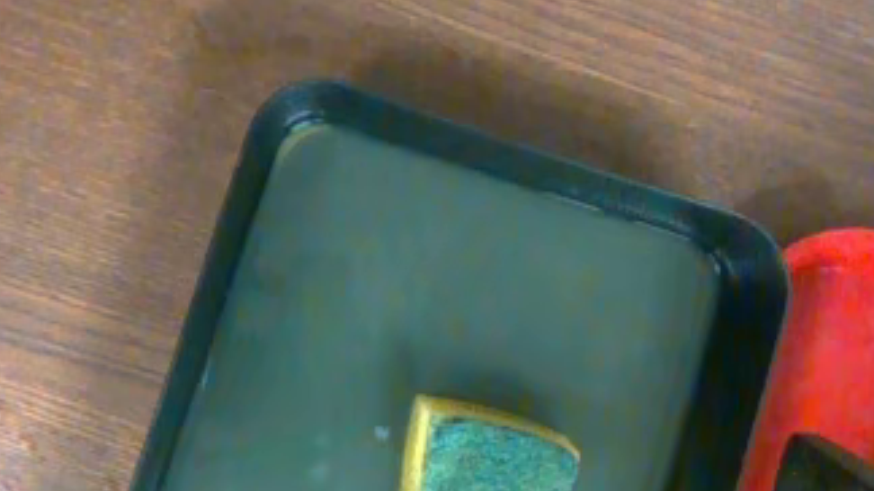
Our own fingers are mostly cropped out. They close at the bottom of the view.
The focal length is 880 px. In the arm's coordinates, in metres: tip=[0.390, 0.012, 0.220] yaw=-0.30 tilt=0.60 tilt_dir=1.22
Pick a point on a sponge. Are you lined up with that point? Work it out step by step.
Sponge: pixel (492, 465)
Where the gripper would land, going straight down: (323, 361)
Error right in the picture ≈ 0.057 m
Error up in the picture ≈ -0.032 m
Picture right, in the arm's axes = (cos(yaw), sin(yaw)) = (cos(-0.30), sin(-0.30)) = (0.955, -0.296)
Picture up, in the arm's axes = (-sin(yaw), cos(yaw)) = (0.296, 0.955)
Move = error right * picture right + error up * picture up = 0.057 * (0.955, -0.296) + (-0.032) * (0.296, 0.955) = (0.045, -0.047) m
New position = tip + move = (0.390, 0.012) + (0.045, -0.047) = (0.435, -0.035) m
Length of the move = sqrt(0.045^2 + (-0.047)^2) = 0.065 m
Lined up (within 0.02 m)? 0.065 >= 0.02, so no
